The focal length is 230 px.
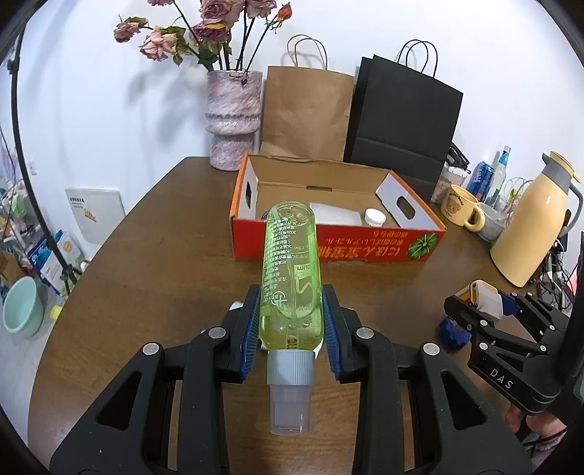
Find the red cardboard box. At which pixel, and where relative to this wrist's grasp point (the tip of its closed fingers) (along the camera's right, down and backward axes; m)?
(365, 249), offset (0.103, -0.012, -0.166)

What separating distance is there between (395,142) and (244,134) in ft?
1.114

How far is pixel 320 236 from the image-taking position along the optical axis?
271mm

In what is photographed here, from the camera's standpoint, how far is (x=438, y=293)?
11.10 inches

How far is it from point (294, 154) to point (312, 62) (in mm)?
242

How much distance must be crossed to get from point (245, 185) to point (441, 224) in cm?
32.2

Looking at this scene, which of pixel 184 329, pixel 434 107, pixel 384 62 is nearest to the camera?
pixel 184 329

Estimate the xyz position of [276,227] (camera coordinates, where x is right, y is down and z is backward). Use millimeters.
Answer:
(-8, -2, -123)

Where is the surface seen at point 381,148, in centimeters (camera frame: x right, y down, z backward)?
(20.5, -18.8, -45.0)

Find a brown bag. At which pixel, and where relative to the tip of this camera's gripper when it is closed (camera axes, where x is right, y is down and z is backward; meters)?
(307, 113), offset (0.038, -0.301, -0.326)

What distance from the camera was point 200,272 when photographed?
266 mm

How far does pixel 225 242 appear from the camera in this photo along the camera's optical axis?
0.315 metres

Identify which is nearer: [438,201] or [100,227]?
[438,201]

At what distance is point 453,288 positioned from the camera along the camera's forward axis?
0.291 metres

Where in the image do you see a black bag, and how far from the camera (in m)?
(402, 121), 0.409 m

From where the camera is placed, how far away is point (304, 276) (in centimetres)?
10.4

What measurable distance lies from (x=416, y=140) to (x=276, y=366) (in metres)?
0.529

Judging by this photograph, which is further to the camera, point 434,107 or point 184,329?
point 434,107

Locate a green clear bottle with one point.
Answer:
(291, 274)

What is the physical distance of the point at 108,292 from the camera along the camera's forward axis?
0.690 feet

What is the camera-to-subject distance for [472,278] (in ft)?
1.031
